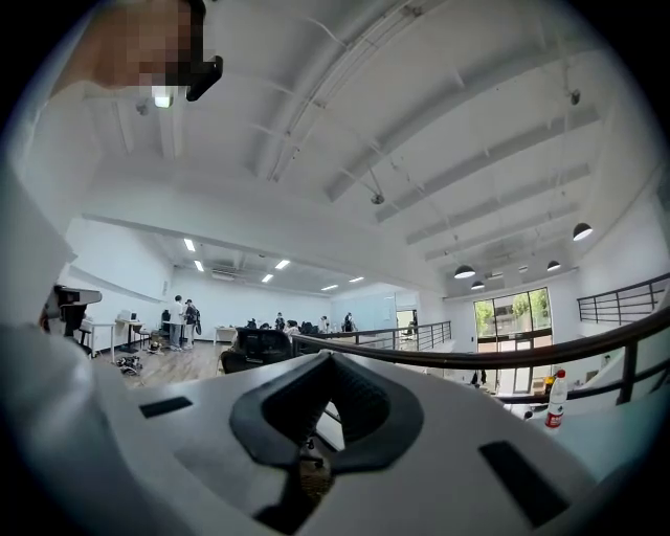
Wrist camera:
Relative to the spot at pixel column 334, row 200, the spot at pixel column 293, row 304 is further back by 3.0 m.
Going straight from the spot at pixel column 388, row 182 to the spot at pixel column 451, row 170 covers 1.3 m.
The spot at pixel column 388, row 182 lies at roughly 2.7 m from the camera.
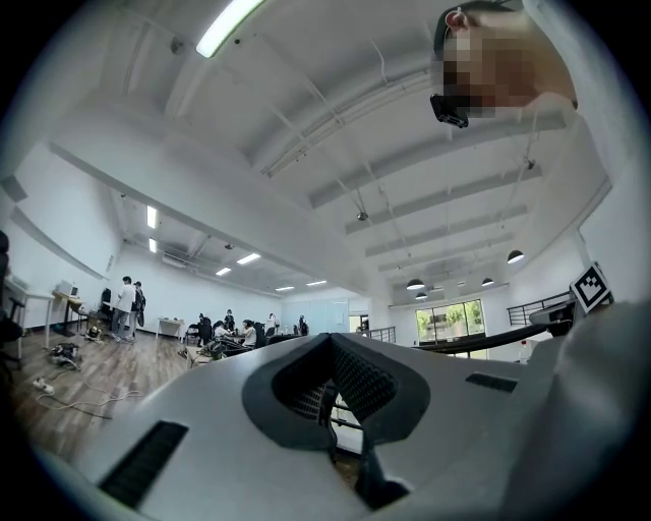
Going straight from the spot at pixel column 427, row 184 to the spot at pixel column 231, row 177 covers 3.6 m.
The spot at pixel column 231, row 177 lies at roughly 1.8 m from the camera.
